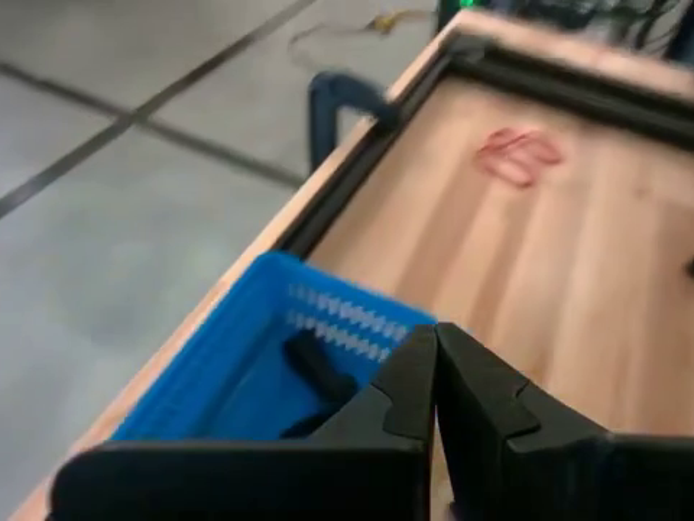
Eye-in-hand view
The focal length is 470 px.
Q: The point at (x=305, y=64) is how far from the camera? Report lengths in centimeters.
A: 224.6 centimeters.
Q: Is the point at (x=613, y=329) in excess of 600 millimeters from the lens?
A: Nope.
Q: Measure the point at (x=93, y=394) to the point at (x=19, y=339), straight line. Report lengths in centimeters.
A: 28.0 centimeters.
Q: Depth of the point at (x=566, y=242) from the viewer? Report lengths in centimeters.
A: 36.2 centimeters.
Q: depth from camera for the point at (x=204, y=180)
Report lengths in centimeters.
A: 170.1 centimeters.
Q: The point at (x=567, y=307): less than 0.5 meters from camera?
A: Yep.
